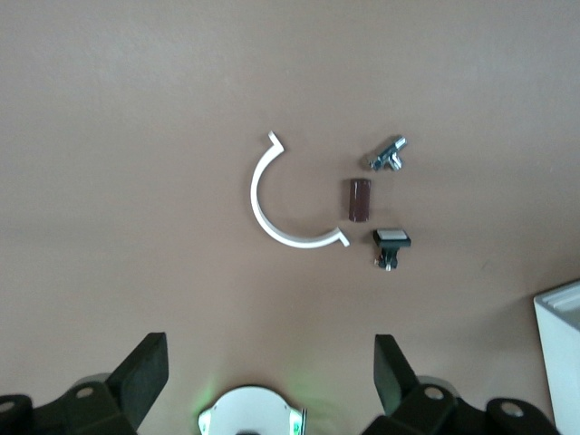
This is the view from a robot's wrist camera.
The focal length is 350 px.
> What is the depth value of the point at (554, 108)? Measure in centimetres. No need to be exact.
51 centimetres
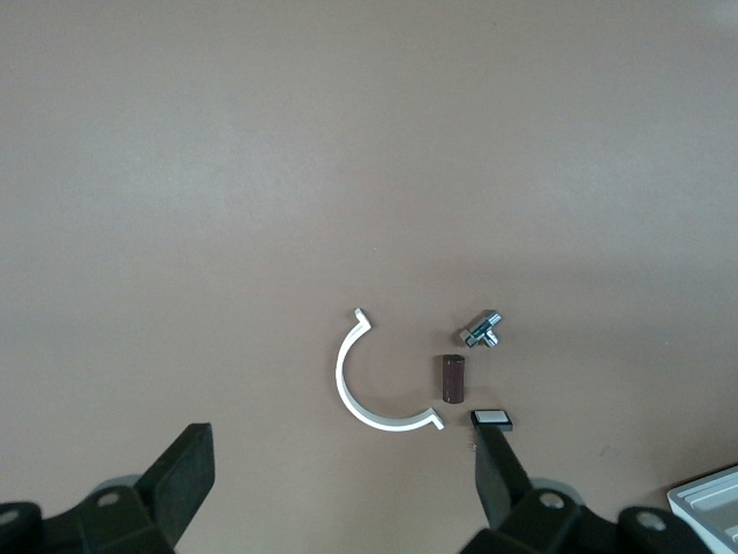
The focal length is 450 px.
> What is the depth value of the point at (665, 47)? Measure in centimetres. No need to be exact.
56 centimetres
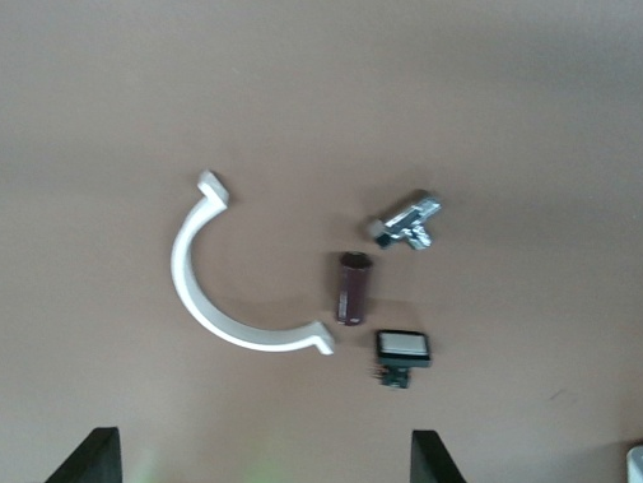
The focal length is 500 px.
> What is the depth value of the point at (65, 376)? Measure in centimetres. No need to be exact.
52 centimetres
